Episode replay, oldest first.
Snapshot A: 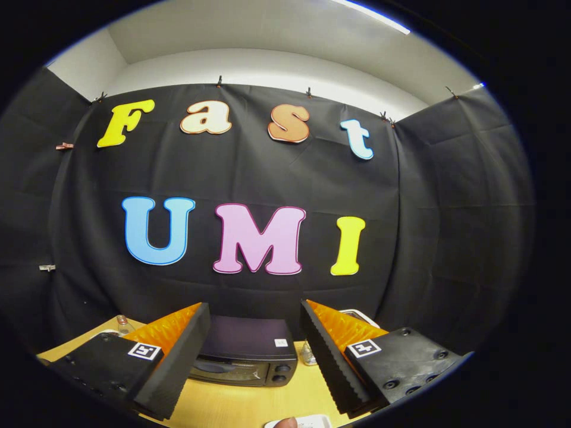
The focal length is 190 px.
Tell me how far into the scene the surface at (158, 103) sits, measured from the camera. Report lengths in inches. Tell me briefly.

32.1 in, roughly.

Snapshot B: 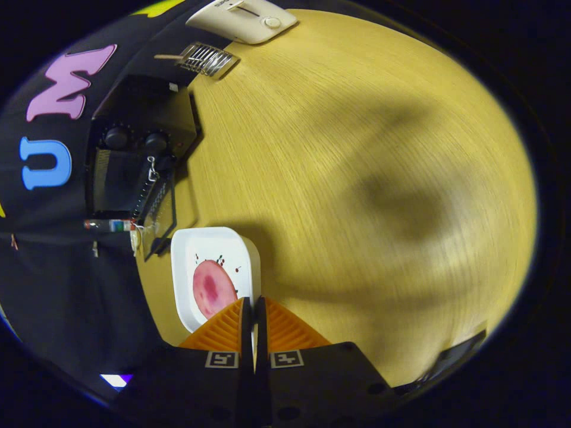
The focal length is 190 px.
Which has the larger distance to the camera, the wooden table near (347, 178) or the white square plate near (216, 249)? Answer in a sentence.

The white square plate is farther.

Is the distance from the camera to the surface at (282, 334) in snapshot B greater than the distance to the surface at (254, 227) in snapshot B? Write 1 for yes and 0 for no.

0

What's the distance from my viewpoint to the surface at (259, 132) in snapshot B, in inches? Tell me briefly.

Roughly 8.6 in.

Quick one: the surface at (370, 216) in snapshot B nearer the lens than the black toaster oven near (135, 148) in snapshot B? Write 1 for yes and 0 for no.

1

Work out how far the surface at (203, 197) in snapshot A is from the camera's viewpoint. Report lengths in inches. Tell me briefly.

Roughly 33.0 in from the viewpoint.

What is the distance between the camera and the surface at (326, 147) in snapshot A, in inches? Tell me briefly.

Estimated at 44.8 in.

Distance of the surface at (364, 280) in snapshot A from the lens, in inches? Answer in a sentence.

The surface at (364, 280) in snapshot A sits about 42.9 in away.

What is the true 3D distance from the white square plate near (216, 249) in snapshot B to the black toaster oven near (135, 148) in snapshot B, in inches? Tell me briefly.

Roughly 9.4 in.

